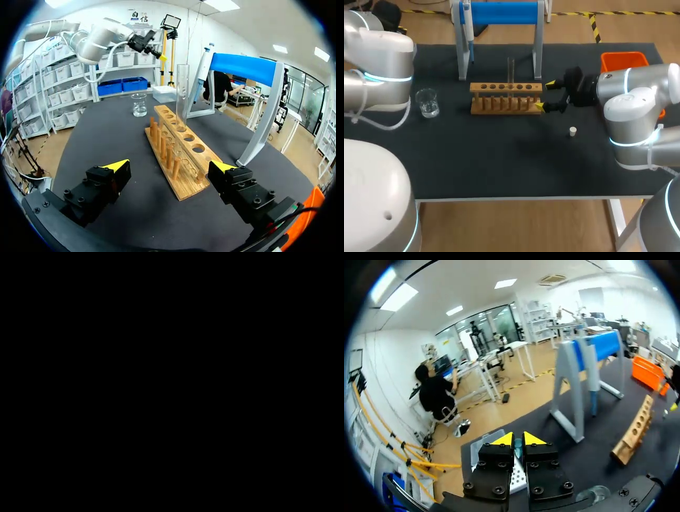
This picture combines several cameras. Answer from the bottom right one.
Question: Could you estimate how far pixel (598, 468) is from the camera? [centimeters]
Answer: 18.5cm

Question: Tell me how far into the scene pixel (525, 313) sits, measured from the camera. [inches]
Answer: 148.6in

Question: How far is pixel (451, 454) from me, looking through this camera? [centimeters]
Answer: 119.8cm

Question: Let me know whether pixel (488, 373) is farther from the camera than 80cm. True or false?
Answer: true

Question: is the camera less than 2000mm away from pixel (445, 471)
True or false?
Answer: true

